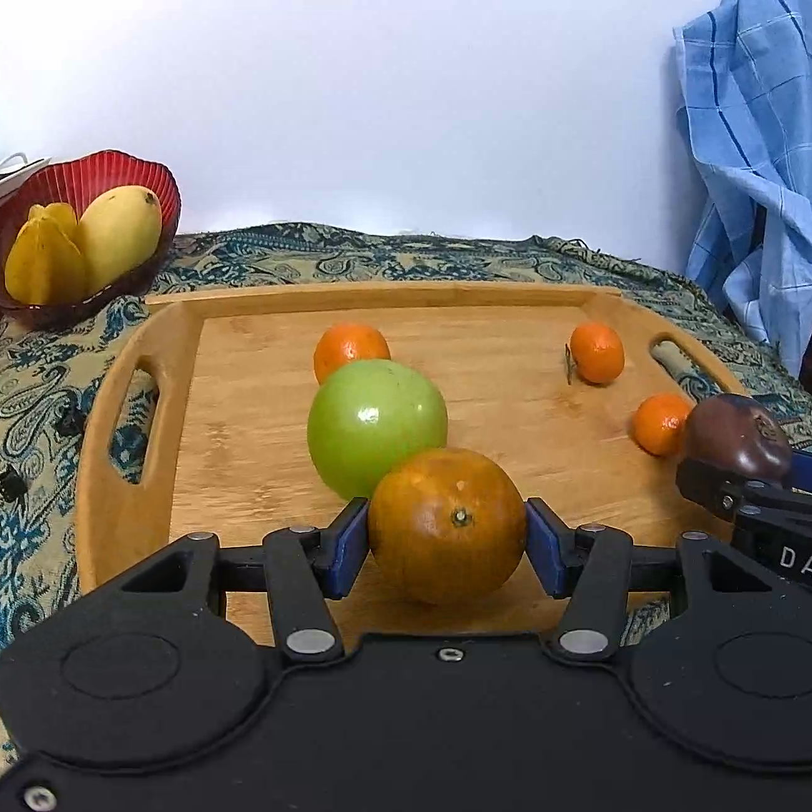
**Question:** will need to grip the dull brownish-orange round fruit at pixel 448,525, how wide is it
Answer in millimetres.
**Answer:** Just about 48 millimetres.

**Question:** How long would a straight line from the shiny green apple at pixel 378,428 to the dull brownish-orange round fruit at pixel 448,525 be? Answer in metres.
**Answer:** Roughly 0.056 metres.

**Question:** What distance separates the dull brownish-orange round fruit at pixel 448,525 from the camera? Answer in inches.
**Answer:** It's about 5.1 inches away.

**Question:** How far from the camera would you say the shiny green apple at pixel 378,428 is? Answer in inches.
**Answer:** About 6.8 inches from the camera.

